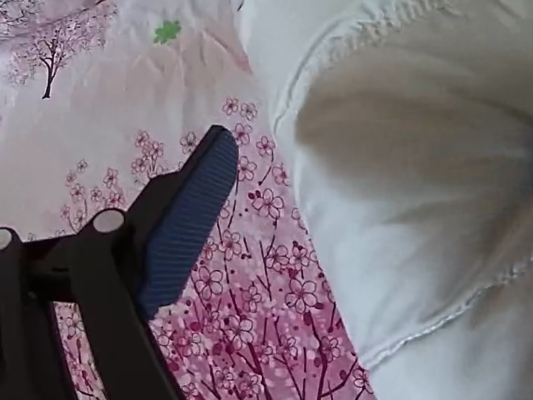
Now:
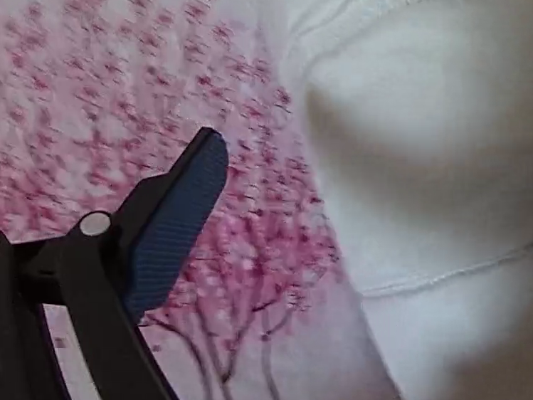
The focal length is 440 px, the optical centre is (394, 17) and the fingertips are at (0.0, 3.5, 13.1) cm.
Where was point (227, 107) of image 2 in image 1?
[277, 213]
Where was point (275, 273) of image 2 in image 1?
[339, 360]
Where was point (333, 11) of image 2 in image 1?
[287, 94]
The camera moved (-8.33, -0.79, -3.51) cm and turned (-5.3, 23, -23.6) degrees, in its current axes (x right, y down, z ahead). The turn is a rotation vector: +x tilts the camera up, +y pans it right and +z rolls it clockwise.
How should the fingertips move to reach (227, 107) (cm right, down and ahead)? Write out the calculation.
Match in image 1: (277, 213)
Lens distortion: noticeable, but triangulation still works here
With the camera's turn undone = (277, 213) rotated by (5.3, -23, 23.6) degrees = (-19, 93)
Disparity in x = -19 − 227 = -246 px
Pixels from centre = -19 − 394 = -413 px
Depth = (focal length × move right − pixels from centre × move ahead) ÷ disparity = (440 × (-8.33) − (-413) × (-3.51)) ÷ (-246) = (-3665.2 − 1449.63) ÷ (-246) = -5114.83 ÷ (-246) = 20.8 cm
Right of the camera ≈ -8.5 cm
Down from the camera ≈ 4.5 cm
From the fingertips = (right, down, depth) − fingertips = (-8.5, 4.5, 20.8) − (0.0, 3.5, 13.1) = (-8.5, 1.0, 7.7) cm
If I closed now, would that point be between the fingertips? no
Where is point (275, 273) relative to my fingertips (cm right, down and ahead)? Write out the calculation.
Match in image 1: (339, 360)
Lens distortion: too large to triangulate
Depth by eye ≈ 16.3 cm
Right of the camera ≈ -5.2 cm
Down from the camera ≈ 11.2 cm
From the fingertips = (right, down, depth) − fingertips = (-5.2, 11.2, 16.3) − (0.0, 3.5, 13.1) = (-5.2, 7.7, 3.2) cm
If I closed now, would that point be between the fingertips? no
